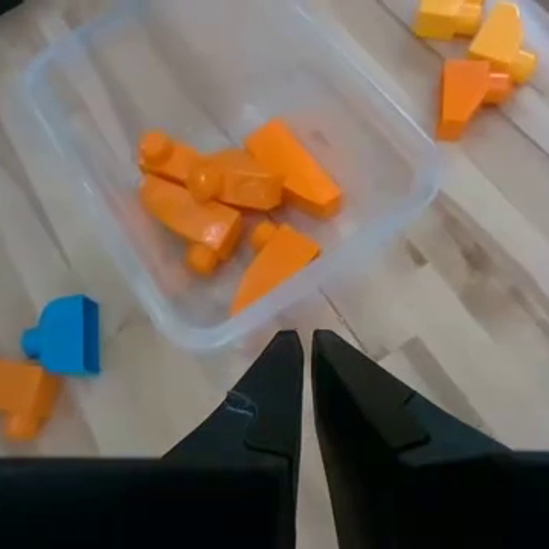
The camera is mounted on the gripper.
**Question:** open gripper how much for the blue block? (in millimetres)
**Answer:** 63

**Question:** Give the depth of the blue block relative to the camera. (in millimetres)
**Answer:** 400

